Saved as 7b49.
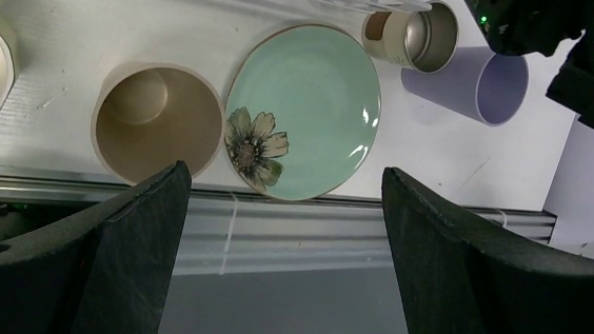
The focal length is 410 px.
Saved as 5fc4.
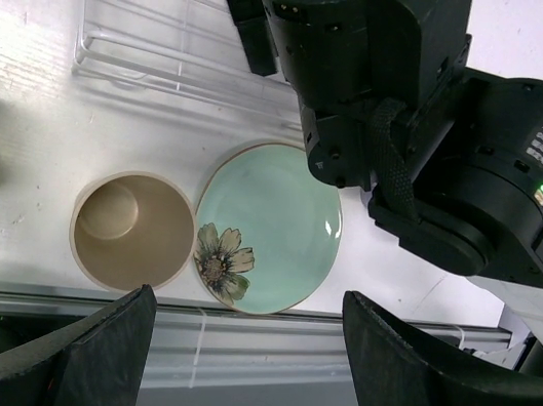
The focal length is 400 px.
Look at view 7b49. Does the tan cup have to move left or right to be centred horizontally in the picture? Right
